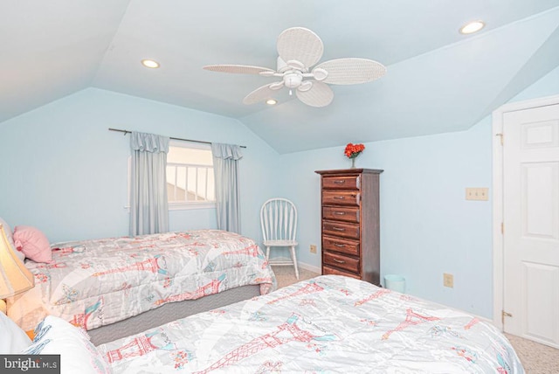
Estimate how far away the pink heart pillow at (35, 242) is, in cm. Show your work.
Edge pixels: (14, 244), (50, 244)
True size ≈ 26.2 cm
Size in pixels = 50 − 14 = 36 px
Focal length ≈ 270 px
Distance from the camera = focal length × true size / size in pixels = 270 × 26.2 / 36 = 196.5 cm
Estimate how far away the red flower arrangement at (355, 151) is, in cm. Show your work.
Edge pixels: (343, 149), (364, 149)
True size ≈ 26.4 cm
Size in pixels = 364 − 343 = 21 px
Distance from the camera = focal length × true size / size in pixels = 270 × 26.4 / 21 = 339.4 cm
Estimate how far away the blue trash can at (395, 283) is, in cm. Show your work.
Edge pixels: (383, 283), (405, 283)
True size ≈ 24.9 cm
Size in pixels = 405 − 383 = 22 px
Distance from the camera = focal length × true size / size in pixels = 270 × 24.9 / 22 = 305.6 cm
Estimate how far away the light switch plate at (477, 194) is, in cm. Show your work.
Edge pixels: (465, 194), (488, 194)
True size ≈ 23.0 cm
Size in pixels = 488 − 465 = 23 px
Distance from the camera = focal length × true size / size in pixels = 270 × 23.0 / 23 = 270.0 cm
